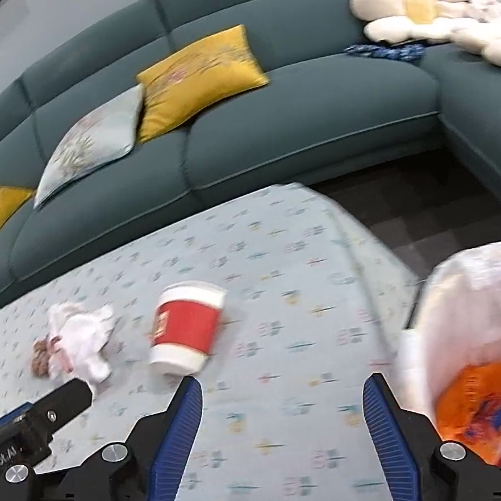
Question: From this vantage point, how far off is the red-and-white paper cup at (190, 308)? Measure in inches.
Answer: 13.2 in

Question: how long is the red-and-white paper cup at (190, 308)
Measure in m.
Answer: 0.096 m

